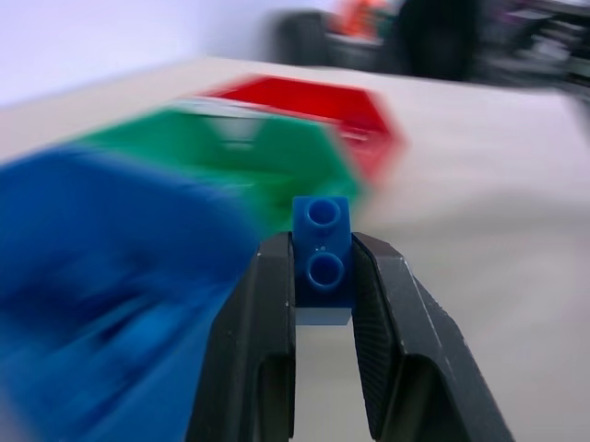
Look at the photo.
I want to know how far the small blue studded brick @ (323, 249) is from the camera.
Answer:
about 0.089 metres
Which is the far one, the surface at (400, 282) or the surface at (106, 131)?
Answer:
the surface at (106, 131)
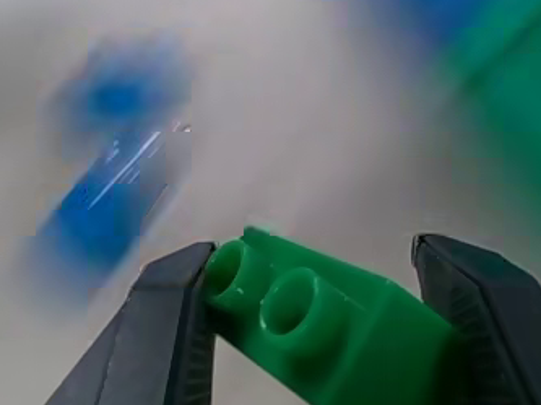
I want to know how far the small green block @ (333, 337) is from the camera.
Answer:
about 0.073 metres
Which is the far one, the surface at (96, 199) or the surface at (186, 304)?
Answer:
the surface at (96, 199)
